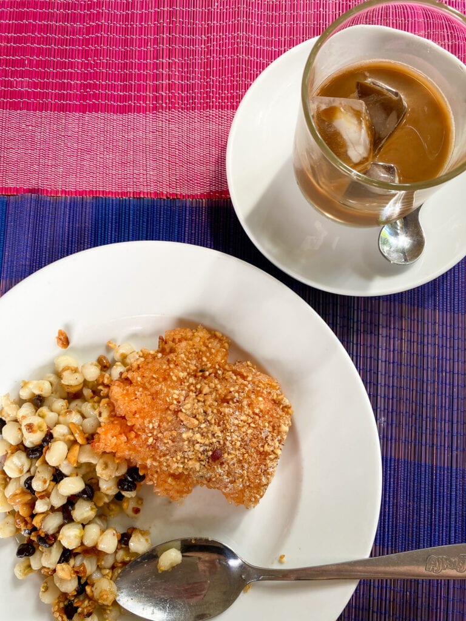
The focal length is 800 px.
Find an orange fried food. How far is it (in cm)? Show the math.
Pixel: (198, 418)
Edges: (112, 383), (278, 454)
Apparent size = √((278 − 112)² + (454 − 383)²) = 181 px
Real size ≈ 8.8 cm
Depth = focal length × real size ÷ apparent size = 800 × 8.8 ÷ 181 = 38.9 cm
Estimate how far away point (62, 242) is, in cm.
43.7
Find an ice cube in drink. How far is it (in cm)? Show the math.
Pixel: (344, 129)
Edges: (323, 97), (368, 165)
Apparent size = √((368 − 323)² + (165 − 97)²) = 82 px
Real size ≈ 3.6 cm
Depth = focal length × real size ÷ apparent size = 800 × 3.6 ÷ 82 = 35.1 cm
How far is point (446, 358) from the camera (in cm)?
43.5
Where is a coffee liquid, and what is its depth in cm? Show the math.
Pixel: (418, 121)
Edges: (360, 63), (444, 168)
Apparent size = √((444 − 360)² + (168 − 63)²) = 134 px
Real size ≈ 6.1 cm
Depth = focal length × real size ÷ apparent size = 800 × 6.1 ÷ 134 = 36.4 cm
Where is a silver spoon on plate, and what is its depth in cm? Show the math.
Pixel: (400, 230)
Edges: (381, 163), (409, 262)
Apparent size = √((409 − 381)² + (262 − 163)²) = 103 px
Real size ≈ 5.1 cm
Depth = focal length × real size ÷ apparent size = 800 × 5.1 ÷ 103 = 39.6 cm
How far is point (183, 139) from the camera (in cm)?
43.8
